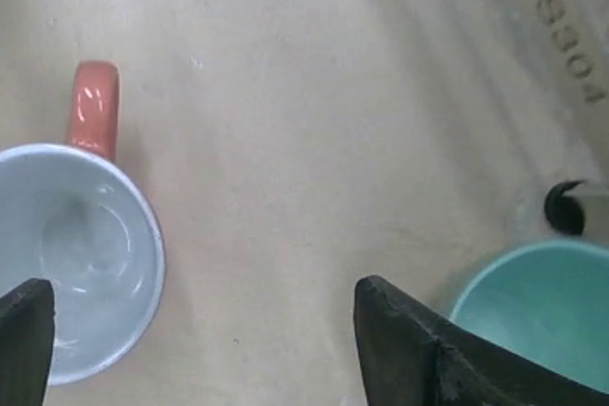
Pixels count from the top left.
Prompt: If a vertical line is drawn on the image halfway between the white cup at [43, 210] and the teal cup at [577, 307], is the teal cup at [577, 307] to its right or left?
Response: right

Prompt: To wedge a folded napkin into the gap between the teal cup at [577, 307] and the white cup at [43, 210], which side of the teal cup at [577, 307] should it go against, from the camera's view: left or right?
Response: left

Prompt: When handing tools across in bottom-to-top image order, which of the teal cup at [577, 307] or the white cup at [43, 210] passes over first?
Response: the teal cup

